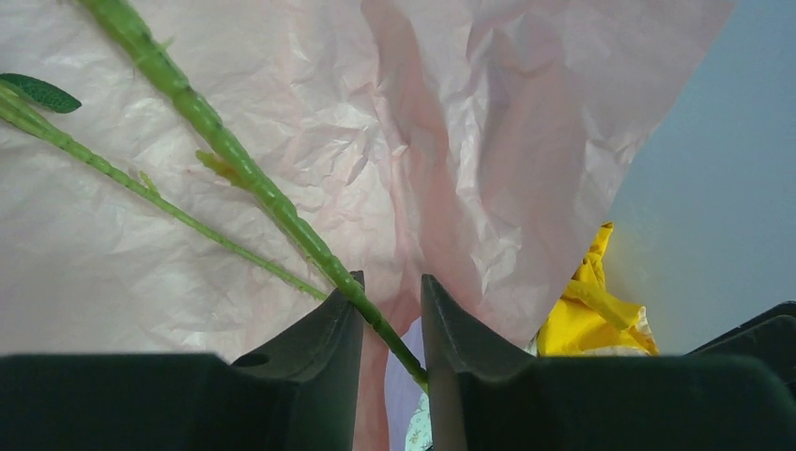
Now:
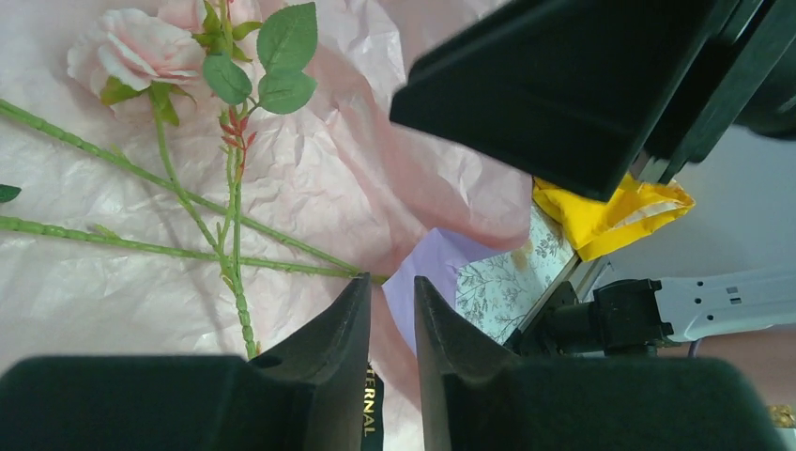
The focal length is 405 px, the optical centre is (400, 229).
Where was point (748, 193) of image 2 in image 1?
hidden
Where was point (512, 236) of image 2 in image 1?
[514, 336]
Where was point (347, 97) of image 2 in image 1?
[421, 139]
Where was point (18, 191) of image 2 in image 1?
[78, 105]
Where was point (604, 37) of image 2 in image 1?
moved
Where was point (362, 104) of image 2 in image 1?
[430, 152]
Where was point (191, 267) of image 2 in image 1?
[210, 252]
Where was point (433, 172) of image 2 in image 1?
[470, 246]
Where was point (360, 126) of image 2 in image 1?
[421, 172]
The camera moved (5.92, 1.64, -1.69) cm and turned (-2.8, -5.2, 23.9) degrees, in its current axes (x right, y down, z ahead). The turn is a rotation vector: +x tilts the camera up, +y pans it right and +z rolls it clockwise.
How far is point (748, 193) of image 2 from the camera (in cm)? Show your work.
In image 1: hidden, so can't triangulate
Depth by eye ≈ 62.4 cm
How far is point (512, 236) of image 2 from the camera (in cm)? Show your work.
In image 1: (514, 336)
Lens distortion: small
With the camera's turn undone = (514, 336) rotated by (2.8, 5.2, -23.9) degrees = (583, 255)
Parallax in x = 583 - 512 = 71 px
Pixels from centre = 583 - 400 = 183 px
Depth = (focal length * move right - pixels from centre * move ahead) / parallax = (405 * 5.92 - 183 * (-1.69)) / 71 = (2397.6 - (-309.27)) / 71 = 2706.87 / 71 = 38.1 cm
